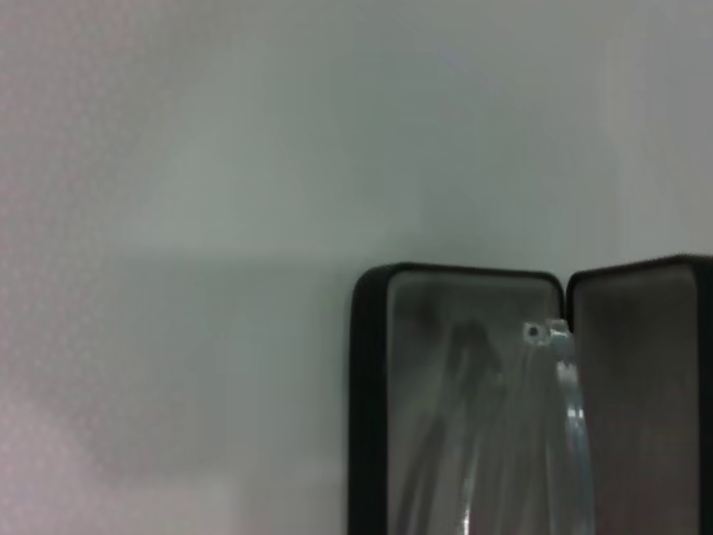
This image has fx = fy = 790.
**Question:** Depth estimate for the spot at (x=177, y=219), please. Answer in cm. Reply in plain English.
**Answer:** It's about 18.2 centimeters away.

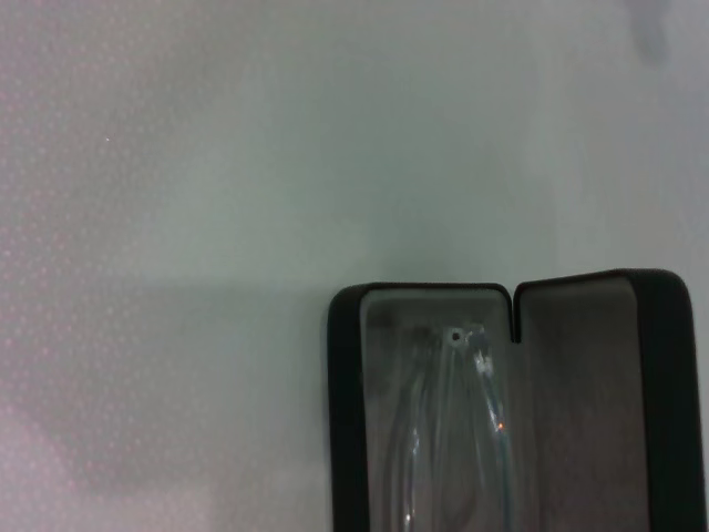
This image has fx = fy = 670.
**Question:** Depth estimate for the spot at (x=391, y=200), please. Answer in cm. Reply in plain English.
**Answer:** It's about 21.6 centimeters away.

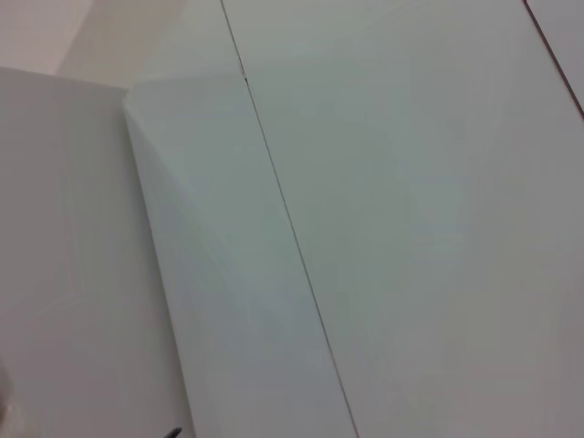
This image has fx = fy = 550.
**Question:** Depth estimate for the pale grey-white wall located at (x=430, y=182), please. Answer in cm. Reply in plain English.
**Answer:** It's about 64.9 centimeters away.

